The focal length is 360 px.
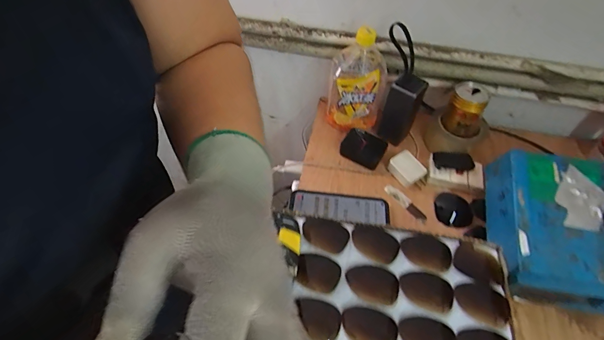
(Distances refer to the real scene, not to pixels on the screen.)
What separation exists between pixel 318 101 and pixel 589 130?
556 millimetres

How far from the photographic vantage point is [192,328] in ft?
0.486

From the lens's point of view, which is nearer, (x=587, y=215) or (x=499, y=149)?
(x=587, y=215)

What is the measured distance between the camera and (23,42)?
0.231 m

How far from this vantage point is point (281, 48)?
0.676 metres

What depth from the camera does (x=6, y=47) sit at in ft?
0.740

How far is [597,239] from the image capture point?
1.571ft

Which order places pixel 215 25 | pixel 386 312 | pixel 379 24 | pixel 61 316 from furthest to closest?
pixel 379 24 > pixel 386 312 > pixel 215 25 > pixel 61 316

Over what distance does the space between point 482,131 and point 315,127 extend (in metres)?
0.300

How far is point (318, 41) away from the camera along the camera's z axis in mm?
658

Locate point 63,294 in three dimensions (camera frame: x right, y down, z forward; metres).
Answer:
(-0.161, 0.084, 0.245)

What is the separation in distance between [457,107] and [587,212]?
0.778 ft

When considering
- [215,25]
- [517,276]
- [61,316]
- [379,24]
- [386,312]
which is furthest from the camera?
[379,24]

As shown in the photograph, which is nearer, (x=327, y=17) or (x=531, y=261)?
(x=531, y=261)

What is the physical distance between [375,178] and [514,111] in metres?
0.323

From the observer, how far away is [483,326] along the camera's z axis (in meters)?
0.394

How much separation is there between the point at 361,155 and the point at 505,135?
30.8cm

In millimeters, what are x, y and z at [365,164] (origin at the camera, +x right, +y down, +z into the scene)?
(116, -9, 660)

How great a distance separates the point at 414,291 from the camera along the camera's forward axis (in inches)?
16.25

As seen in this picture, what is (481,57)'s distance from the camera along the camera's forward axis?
62.4cm

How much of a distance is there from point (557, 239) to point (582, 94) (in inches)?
13.30

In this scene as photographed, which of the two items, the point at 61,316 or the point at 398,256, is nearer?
the point at 61,316

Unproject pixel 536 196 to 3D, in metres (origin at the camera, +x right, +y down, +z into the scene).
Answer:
(0.318, 0.036, 0.495)
